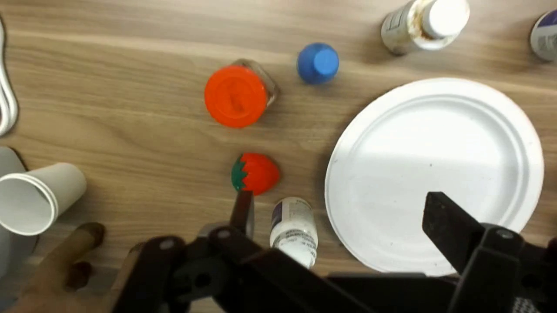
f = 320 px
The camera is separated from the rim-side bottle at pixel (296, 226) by 293 mm.
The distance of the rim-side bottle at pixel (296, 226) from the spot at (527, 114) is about 260 mm.
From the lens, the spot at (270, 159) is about 346 mm away.
